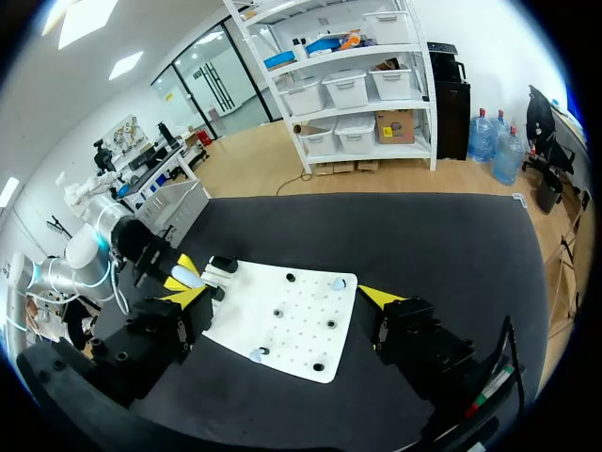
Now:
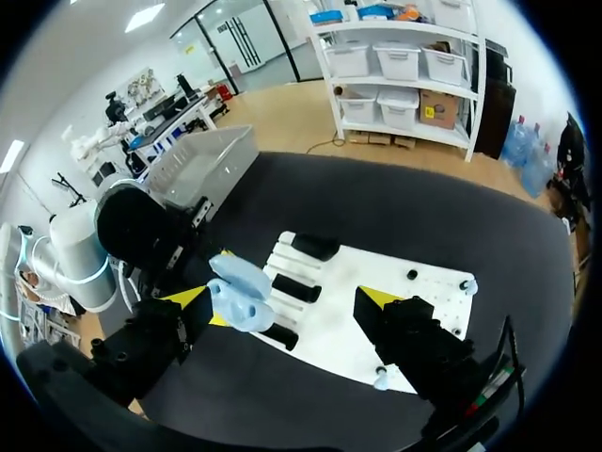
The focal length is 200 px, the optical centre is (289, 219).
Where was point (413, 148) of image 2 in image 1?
[376, 170]
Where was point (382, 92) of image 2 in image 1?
[340, 122]
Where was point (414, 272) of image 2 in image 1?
[290, 277]
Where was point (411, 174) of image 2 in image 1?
[311, 200]
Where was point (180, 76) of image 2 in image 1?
[161, 124]
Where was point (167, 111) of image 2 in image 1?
[150, 161]
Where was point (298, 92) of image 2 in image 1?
[271, 132]
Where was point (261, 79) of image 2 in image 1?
[238, 122]
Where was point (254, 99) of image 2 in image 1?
[231, 142]
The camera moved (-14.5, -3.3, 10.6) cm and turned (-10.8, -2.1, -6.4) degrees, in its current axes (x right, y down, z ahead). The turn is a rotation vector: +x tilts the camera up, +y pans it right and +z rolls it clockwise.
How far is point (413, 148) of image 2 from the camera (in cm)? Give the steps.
In image 1: (376, 170)
Lens distortion: too large to triangulate
Estimated depth ≈ 129.6 cm
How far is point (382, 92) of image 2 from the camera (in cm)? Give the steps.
In image 1: (340, 122)
Lens distortion: too large to triangulate
Estimated depth ≈ 117.9 cm
